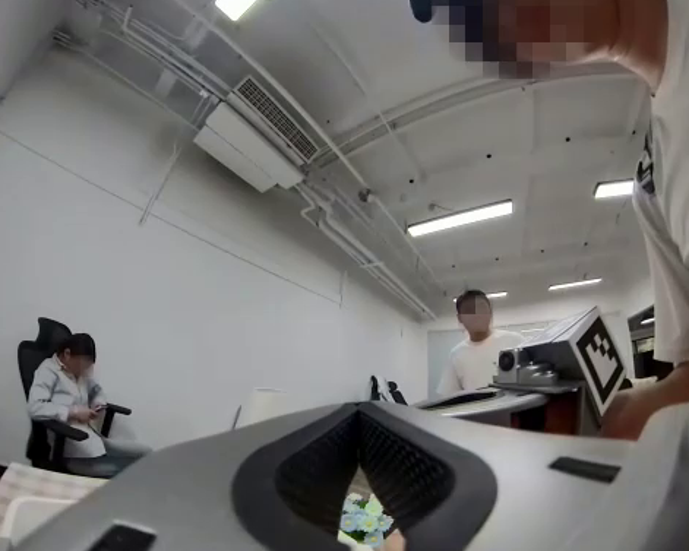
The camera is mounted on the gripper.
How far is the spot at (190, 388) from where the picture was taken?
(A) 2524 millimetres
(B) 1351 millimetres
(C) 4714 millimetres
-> B
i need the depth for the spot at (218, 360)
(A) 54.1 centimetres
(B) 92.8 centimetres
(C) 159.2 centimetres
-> C
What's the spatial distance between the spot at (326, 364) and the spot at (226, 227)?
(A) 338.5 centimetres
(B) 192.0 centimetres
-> B
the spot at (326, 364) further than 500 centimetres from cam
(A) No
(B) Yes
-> A
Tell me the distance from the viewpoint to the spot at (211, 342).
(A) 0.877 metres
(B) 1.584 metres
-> B
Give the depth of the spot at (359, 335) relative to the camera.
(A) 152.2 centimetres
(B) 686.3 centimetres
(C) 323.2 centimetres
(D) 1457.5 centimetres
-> C
